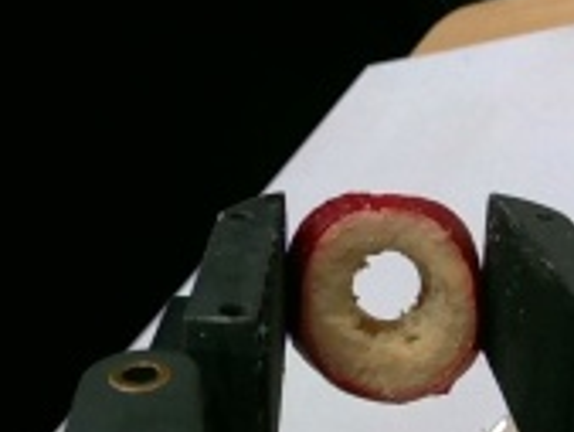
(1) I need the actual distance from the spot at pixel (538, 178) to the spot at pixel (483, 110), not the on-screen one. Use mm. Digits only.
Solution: 95
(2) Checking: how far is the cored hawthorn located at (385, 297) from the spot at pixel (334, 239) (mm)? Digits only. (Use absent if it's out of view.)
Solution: 286
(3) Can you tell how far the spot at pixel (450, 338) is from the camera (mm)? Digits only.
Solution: 86
